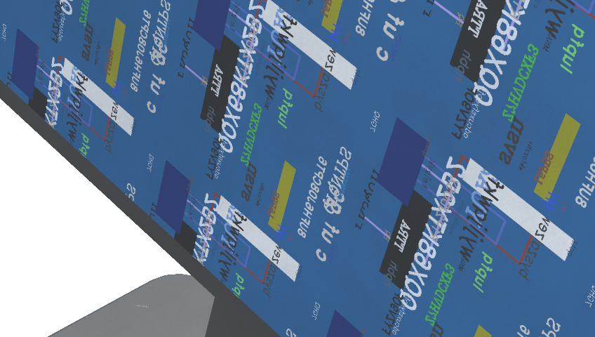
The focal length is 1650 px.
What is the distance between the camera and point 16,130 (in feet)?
2.968

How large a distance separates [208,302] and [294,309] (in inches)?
7.29

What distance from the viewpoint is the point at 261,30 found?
0.597 metres

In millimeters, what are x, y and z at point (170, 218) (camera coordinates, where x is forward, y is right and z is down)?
(684, -53, 21)

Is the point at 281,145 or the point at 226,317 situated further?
the point at 226,317

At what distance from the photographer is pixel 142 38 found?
2.134 ft

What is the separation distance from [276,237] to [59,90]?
0.433 ft

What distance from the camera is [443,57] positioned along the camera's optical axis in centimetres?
53.7

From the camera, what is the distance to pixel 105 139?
0.696m

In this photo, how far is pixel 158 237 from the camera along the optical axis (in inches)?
27.41

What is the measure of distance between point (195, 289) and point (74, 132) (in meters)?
0.149

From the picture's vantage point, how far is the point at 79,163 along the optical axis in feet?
2.358

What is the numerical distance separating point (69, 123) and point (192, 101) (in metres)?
0.090

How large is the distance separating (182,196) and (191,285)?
0.550ft

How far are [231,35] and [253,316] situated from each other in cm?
12.4

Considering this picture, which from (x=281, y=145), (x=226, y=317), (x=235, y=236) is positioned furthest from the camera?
(x=226, y=317)

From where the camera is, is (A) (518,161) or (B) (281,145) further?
(B) (281,145)

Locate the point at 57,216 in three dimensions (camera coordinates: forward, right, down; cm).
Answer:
(86.3, -12.5, 2.5)

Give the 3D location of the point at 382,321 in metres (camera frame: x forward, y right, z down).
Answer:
(0.610, 0.031, 0.057)

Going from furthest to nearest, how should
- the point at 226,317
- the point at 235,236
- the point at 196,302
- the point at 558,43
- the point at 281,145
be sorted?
the point at 196,302
the point at 226,317
the point at 235,236
the point at 281,145
the point at 558,43

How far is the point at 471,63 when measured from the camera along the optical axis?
1.735 ft

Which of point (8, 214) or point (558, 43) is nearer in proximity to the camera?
point (558, 43)

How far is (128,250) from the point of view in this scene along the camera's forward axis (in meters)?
0.855
